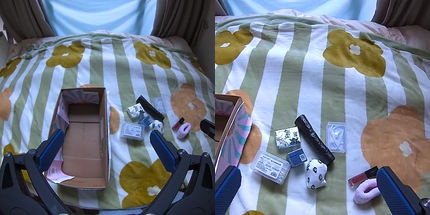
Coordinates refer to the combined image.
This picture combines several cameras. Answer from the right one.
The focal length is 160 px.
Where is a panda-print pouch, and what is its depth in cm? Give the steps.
Location: (316, 174)
Opposite edges: (305, 174), (325, 174)
Size in the image = 325 - 305 = 20 px
Real size: about 4.7 cm
Depth = focal length * real size / size in the image = 160 * 4.7 / 20 = 37.6 cm
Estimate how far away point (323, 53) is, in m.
0.551
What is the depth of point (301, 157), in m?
0.371
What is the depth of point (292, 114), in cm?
46.0
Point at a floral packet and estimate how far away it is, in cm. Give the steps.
Location: (288, 137)
Opposite edges: (275, 140), (299, 135)
Size in the image = sqrt((299 - 275)^2 + (140 - 135)^2) = 25 px
Real size: about 6.3 cm
Depth = focal length * real size / size in the image = 160 * 6.3 / 25 = 40.3 cm
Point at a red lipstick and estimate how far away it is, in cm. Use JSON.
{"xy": [362, 175], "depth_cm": 36.1}
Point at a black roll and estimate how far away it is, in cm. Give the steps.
Location: (314, 138)
Opposite edges: (297, 117), (330, 163)
Size in the image = sqrt((330 - 297)^2 + (163 - 117)^2) = 57 px
Real size: about 14.6 cm
Depth = focal length * real size / size in the image = 160 * 14.6 / 57 = 41.0 cm
